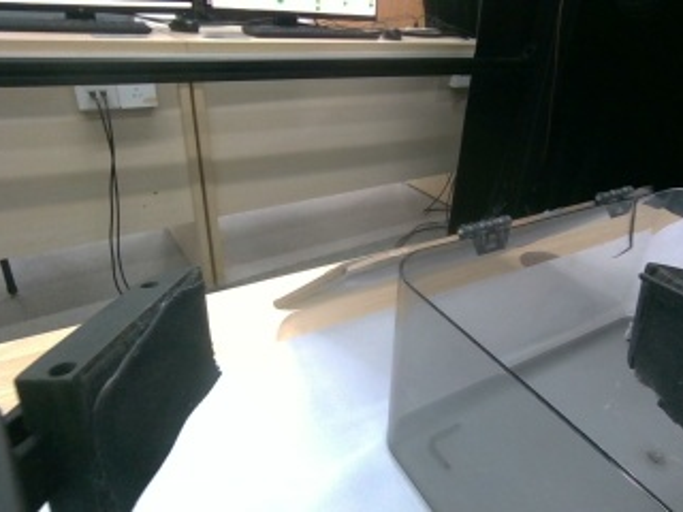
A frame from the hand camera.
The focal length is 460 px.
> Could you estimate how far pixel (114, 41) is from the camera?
1053 millimeters
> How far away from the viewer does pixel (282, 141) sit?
1435 millimeters
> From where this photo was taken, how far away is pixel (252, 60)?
912 millimeters
